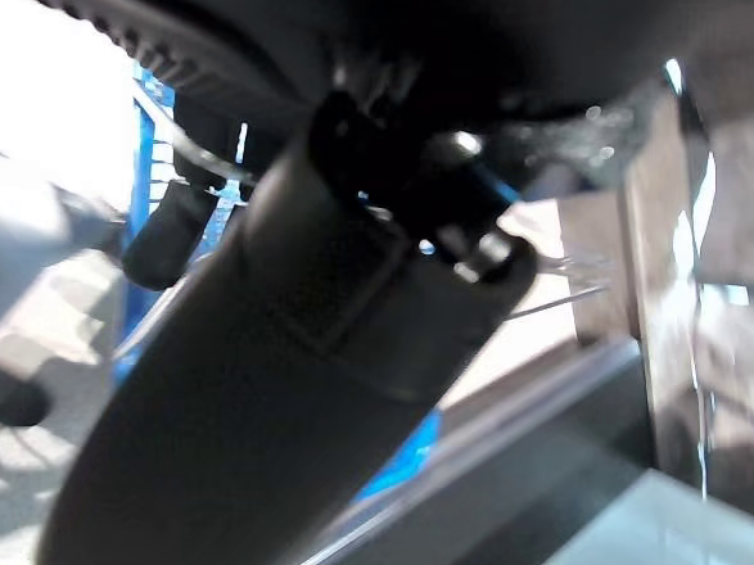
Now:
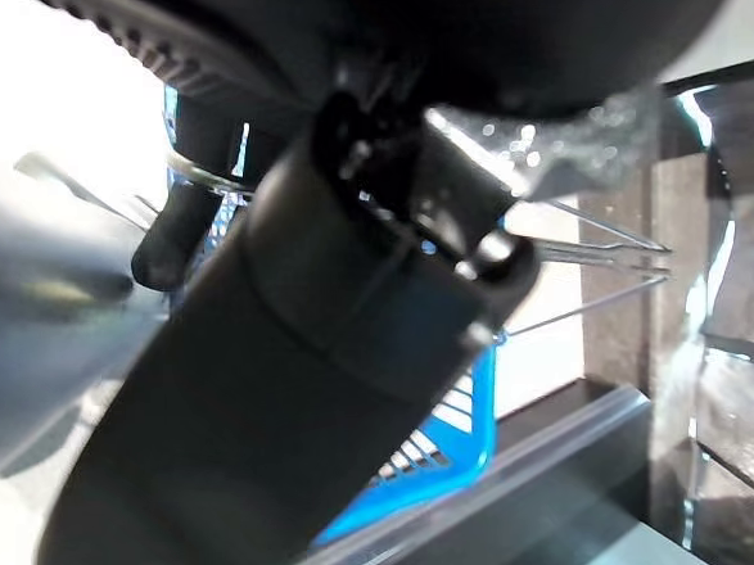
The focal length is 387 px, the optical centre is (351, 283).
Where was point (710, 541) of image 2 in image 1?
[728, 482]
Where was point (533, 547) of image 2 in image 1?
[536, 501]
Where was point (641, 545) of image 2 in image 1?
[654, 491]
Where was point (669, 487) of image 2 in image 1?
[676, 431]
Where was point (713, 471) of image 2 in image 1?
[721, 412]
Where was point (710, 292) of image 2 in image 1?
[697, 231]
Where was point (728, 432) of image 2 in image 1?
[731, 370]
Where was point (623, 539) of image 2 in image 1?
[633, 488]
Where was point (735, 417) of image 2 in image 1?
[735, 355]
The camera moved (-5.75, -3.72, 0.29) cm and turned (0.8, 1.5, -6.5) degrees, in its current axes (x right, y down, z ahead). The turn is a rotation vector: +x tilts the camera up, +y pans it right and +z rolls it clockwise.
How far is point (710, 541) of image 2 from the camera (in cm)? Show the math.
In image 1: (728, 482)
Lens distortion: too large to triangulate
Estimated depth ≈ 86.9 cm
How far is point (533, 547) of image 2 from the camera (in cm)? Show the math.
In image 1: (536, 501)
Lens distortion: small
With the camera's turn undone = (536, 501) rotated by (-0.8, -1.5, 6.5) degrees = (499, 525)
Disparity in x = 499 - 533 = -34 px
Pixels from centre = 499 - 351 = 148 px
Depth = (focal length × move right - pixels from centre × move ahead) / disparity = (387 × (-5.75) - 148 × 0.29) / (-34) = (-2225.25 - 42.92) / (-34) = -2268.17 / (-34) = 66.7 cm
